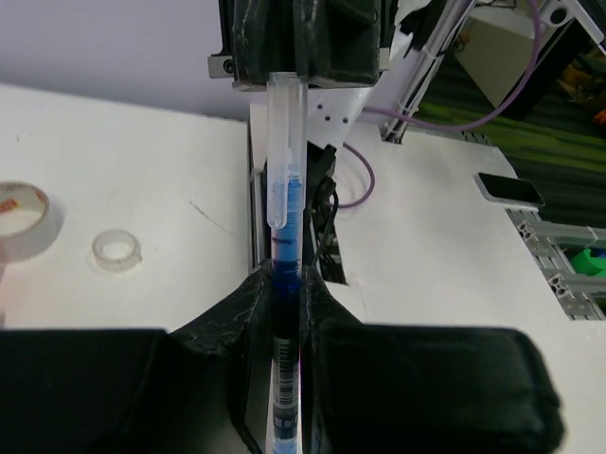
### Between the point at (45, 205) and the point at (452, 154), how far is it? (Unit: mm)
756 mm.

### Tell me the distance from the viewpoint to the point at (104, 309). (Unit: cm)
41.1 cm.

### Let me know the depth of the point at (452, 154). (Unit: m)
0.822 m.

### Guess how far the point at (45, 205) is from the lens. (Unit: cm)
42.8 cm.

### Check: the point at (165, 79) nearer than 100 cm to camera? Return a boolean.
True

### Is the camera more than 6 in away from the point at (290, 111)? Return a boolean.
False

